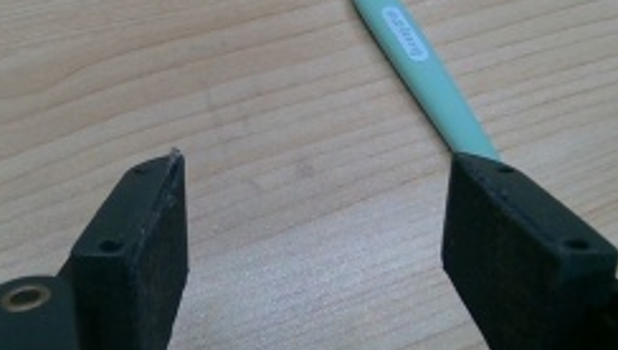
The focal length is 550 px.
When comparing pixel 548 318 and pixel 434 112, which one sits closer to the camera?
pixel 548 318

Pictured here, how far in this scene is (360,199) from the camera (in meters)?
0.165

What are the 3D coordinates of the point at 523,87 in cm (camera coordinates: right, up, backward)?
(7.2, 3.0, -19.2)

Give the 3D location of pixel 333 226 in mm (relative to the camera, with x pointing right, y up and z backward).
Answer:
(7, -15, -160)

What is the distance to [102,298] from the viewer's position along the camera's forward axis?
0.225 feet

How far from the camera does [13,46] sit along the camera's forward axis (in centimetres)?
17.5

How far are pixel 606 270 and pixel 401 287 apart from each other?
0.085 metres

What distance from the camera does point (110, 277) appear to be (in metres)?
0.068

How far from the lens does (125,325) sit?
70 mm

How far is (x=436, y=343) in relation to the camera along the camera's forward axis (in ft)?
0.489

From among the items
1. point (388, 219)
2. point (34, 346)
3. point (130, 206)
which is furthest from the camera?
point (388, 219)

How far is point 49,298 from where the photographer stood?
0.065 m

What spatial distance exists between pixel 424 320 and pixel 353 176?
0.046 m

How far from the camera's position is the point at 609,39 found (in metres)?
0.206

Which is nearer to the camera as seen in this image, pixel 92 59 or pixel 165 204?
pixel 165 204

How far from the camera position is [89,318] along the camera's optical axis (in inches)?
2.73

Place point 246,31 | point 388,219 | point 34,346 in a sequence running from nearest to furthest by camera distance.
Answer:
point 34,346, point 388,219, point 246,31

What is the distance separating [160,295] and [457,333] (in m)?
0.095

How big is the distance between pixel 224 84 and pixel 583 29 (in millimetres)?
133

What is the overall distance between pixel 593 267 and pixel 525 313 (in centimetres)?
1.2

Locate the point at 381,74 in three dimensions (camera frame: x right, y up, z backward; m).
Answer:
(0.024, 0.034, -0.186)

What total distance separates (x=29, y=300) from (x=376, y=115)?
132 mm

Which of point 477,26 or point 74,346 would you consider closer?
point 74,346
